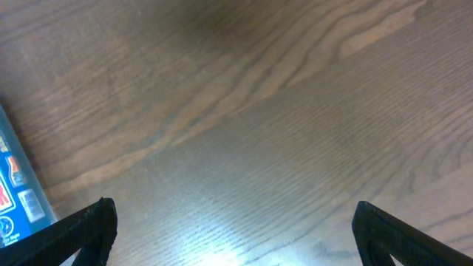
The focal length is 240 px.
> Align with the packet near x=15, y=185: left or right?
Left
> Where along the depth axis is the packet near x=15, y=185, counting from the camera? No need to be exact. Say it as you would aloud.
Twenty-five centimetres
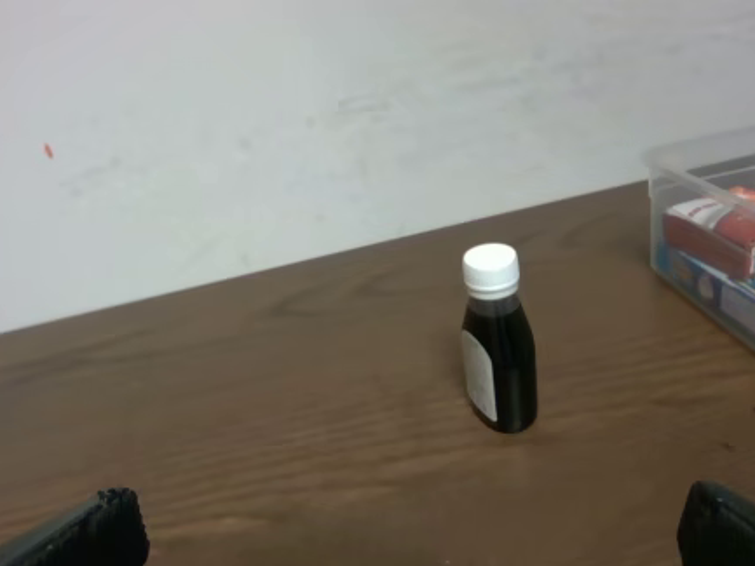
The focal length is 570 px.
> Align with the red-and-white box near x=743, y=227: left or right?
Right
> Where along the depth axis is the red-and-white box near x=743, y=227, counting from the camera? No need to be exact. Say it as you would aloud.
Thirty-four centimetres
